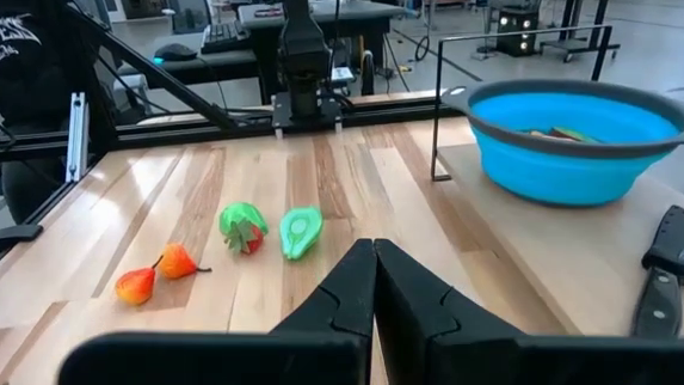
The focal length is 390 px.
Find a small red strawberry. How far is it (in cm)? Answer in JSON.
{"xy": [245, 236], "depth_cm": 40.5}
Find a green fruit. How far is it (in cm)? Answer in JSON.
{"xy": [301, 227], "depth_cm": 41.3}
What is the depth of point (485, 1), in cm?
510.3
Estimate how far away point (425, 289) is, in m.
0.073
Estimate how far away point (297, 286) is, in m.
0.370
